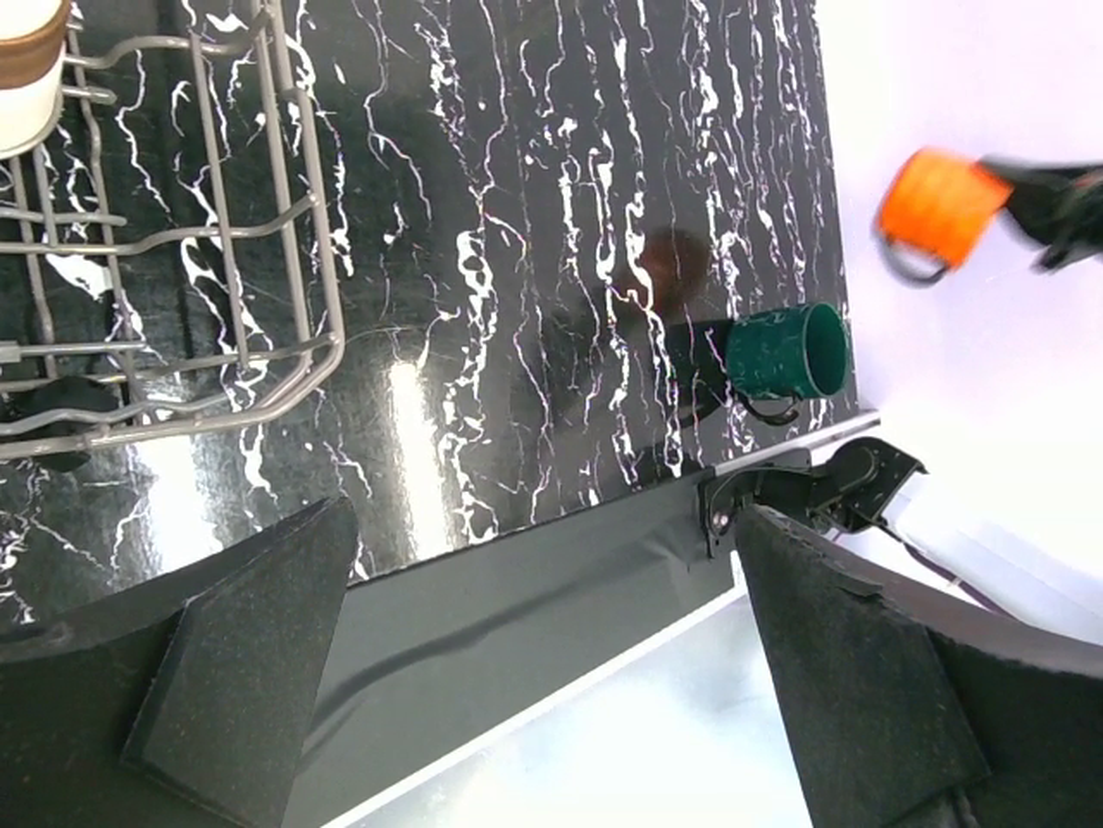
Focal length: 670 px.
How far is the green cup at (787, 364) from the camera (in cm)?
64.9
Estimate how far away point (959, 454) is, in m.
0.805
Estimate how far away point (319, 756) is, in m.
0.361
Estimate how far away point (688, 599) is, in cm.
58.7
